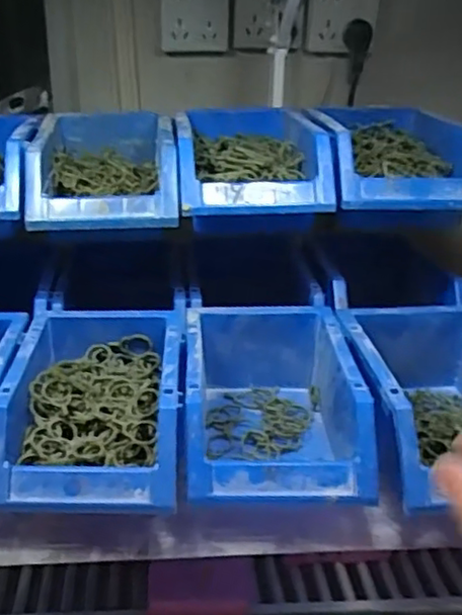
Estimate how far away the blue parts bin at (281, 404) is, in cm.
49.2
